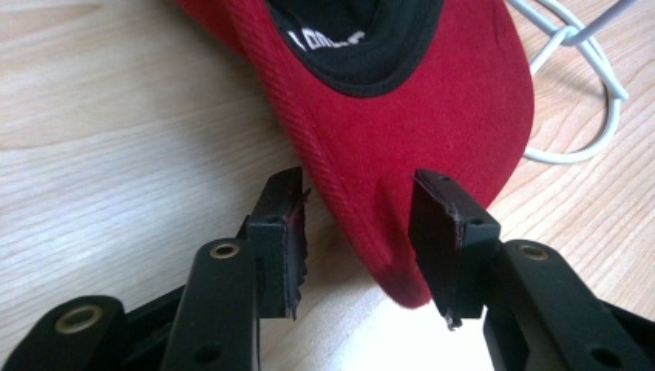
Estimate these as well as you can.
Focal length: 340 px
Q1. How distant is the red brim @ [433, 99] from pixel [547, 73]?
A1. roughly 9.8 cm

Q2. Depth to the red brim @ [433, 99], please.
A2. roughly 17.2 cm

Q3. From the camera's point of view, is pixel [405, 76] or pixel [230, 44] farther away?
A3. pixel [405, 76]

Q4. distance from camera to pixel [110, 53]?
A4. roughly 14.4 cm

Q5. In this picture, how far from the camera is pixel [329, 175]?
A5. roughly 9.1 cm

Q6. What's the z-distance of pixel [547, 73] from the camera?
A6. roughly 21.2 cm

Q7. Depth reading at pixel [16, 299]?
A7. roughly 10.8 cm

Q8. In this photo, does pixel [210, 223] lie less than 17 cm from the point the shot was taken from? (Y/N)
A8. Y

